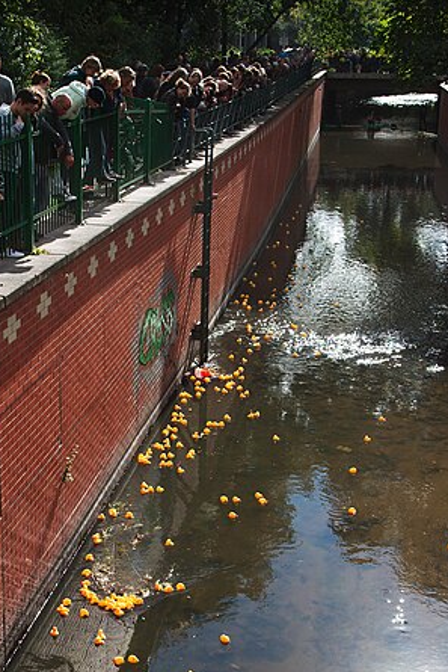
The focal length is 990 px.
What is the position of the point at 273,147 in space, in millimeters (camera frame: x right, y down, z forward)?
(1261, -4778, 25460)

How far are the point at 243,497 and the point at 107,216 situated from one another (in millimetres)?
3244

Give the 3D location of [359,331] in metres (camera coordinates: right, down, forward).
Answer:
(2.27, -0.07, 16.64)

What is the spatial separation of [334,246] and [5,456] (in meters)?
17.0

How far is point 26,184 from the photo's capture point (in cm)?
844

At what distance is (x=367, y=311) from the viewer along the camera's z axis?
58.7ft

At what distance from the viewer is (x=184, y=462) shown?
37.0 feet

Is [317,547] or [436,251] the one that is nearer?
[317,547]

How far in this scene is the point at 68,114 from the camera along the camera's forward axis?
973 cm

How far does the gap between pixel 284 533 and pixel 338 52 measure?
58.3 metres

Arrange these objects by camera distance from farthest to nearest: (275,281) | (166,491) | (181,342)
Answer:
(275,281)
(181,342)
(166,491)

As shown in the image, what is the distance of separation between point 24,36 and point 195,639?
15542 millimetres

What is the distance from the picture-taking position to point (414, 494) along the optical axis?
10.5 metres

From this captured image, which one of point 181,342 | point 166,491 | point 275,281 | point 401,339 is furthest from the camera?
point 275,281

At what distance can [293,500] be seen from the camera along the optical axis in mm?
10395

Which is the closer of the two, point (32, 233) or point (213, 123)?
point (32, 233)

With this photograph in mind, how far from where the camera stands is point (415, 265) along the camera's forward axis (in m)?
21.6

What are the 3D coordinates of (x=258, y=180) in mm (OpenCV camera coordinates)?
(764, -3424, 22108)

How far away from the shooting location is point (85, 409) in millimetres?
9270

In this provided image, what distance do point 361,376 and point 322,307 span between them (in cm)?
391

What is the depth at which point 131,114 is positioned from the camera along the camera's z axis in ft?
39.6

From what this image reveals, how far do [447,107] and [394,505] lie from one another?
3588cm

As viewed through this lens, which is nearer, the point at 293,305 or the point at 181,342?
the point at 181,342
